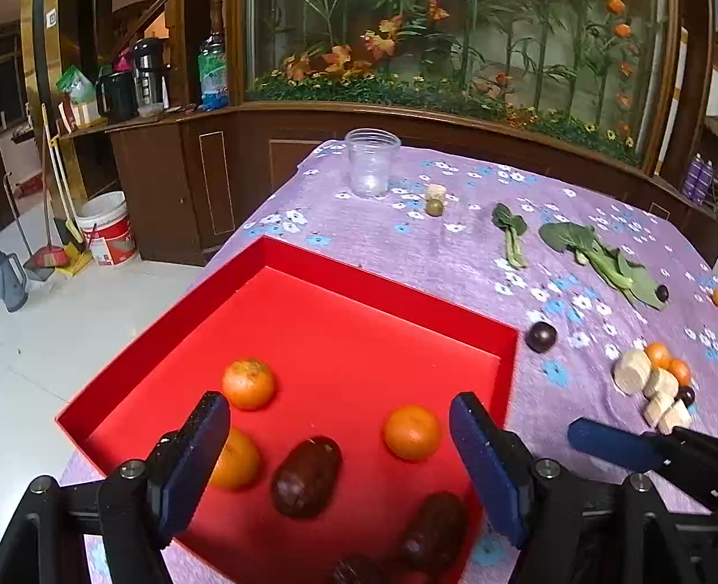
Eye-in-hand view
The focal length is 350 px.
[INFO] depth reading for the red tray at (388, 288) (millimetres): 285
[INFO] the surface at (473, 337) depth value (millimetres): 274
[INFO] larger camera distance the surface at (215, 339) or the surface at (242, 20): surface at (242, 20)
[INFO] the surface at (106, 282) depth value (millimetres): 1457
